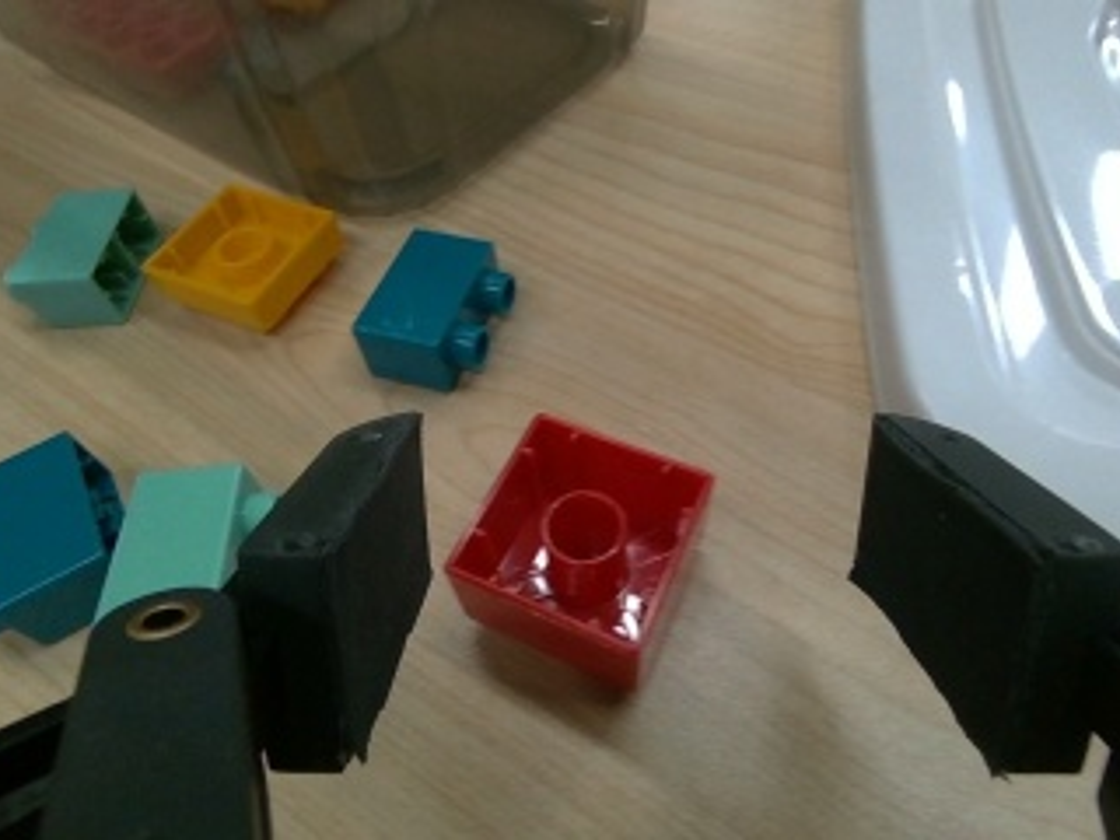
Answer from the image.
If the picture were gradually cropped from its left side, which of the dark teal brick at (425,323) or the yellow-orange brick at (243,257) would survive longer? The dark teal brick
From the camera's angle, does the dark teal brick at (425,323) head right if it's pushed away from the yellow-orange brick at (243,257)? Yes
